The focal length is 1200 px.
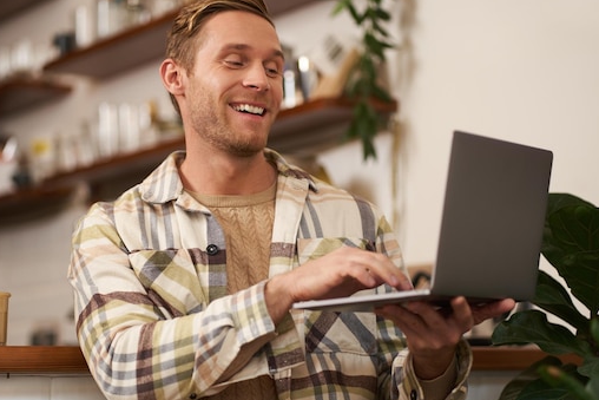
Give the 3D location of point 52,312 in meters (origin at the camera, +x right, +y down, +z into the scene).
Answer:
(-1.06, 0.48, 5.15)

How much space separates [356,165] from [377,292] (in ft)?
4.90

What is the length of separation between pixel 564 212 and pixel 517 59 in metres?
1.14

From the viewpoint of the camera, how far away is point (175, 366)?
1.97 metres

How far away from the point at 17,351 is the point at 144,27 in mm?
2335

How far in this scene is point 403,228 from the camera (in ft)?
11.9

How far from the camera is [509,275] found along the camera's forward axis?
1.87 meters

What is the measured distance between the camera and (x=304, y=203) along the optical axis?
233 cm

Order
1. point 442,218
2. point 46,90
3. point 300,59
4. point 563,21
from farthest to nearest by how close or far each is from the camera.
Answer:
1. point 46,90
2. point 300,59
3. point 563,21
4. point 442,218

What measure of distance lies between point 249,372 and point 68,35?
3125 millimetres

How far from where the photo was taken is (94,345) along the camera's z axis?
81.3 inches

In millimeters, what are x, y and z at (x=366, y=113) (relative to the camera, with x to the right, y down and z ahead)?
(194, -250, 3503)

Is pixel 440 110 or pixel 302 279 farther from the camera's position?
pixel 440 110

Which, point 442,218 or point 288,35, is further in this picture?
point 288,35

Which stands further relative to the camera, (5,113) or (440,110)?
(5,113)

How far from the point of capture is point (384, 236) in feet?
7.79

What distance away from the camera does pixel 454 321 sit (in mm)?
1959

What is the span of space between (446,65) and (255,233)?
54.4 inches

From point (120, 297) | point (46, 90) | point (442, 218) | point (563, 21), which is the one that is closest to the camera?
point (442, 218)

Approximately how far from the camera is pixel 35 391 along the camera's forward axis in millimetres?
2213

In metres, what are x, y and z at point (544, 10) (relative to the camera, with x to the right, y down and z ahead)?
(0.65, -0.50, 3.20)

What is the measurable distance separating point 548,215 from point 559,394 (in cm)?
33

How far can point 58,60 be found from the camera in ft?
15.7
